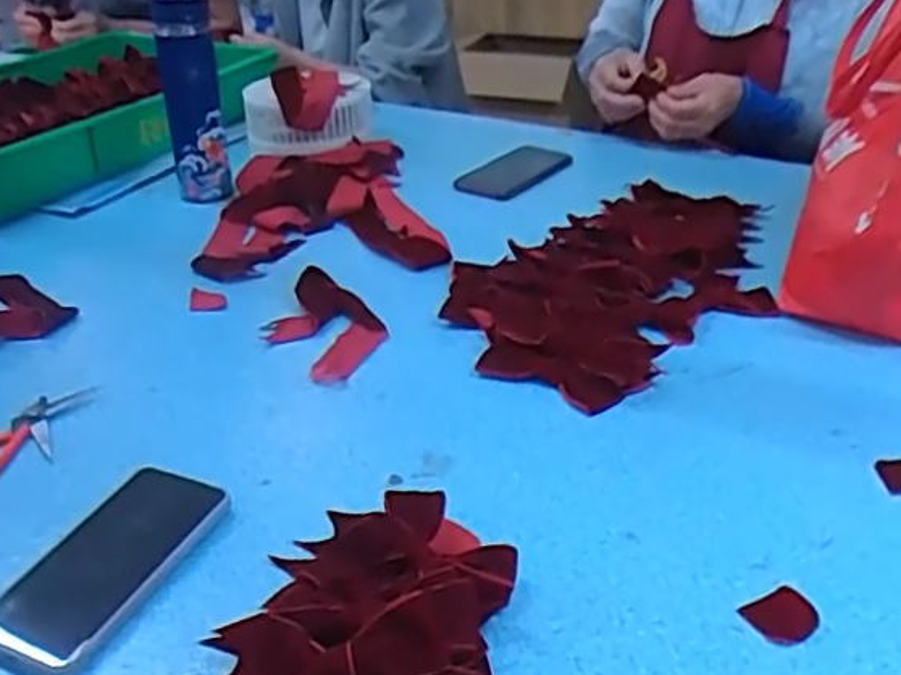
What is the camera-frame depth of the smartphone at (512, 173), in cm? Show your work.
Edge pixels: (453, 186), (571, 157)
True size across the view ≈ 14.9 cm
Size in the image = √((571 − 453)² + (186 − 157)²) = 122 px
Focal length ≈ 950 px
Distance from the camera = focal length × true size / size in the image = 950 × 14.9 / 122 = 116.0 cm
